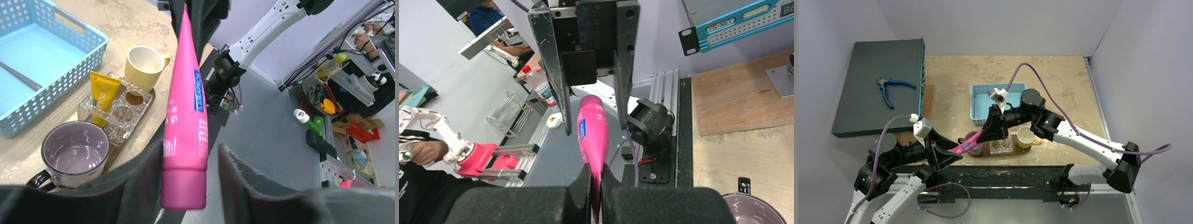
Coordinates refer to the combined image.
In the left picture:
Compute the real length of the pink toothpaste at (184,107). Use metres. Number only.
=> 0.135
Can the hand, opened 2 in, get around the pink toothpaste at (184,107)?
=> Yes.
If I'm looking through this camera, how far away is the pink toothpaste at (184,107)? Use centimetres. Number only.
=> 13.3
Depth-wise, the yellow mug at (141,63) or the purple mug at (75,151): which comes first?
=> purple mug
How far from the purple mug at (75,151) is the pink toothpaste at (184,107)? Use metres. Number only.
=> 0.326
